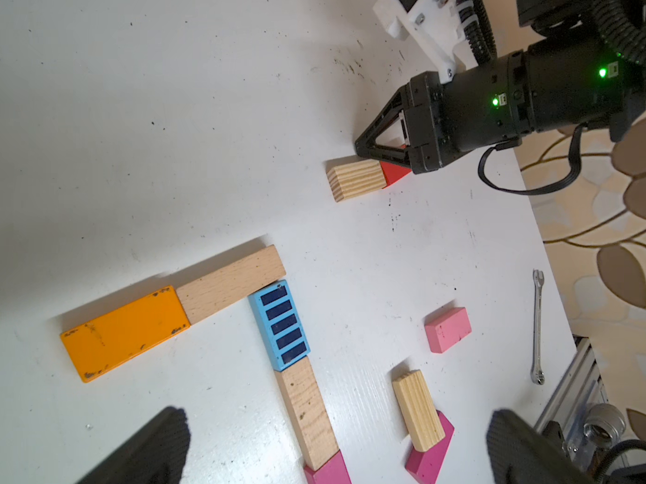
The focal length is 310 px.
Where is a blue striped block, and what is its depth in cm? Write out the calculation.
Pixel: (277, 317)
Endpoints: (266, 287), (293, 363)
Apparent span = √((293 − 266)² + (363 − 287)²) = 81 px
True span ≈ 5.7 cm
Depth = focal length × true span ÷ apparent span = 310 × 5.7 ÷ 81 = 21.8 cm
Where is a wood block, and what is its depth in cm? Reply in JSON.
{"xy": [411, 389], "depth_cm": 29.3}
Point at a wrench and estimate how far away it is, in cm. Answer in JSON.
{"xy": [538, 377], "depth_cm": 44.6}
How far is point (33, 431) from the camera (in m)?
0.16
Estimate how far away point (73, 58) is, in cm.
19.8
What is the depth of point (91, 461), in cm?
17.2
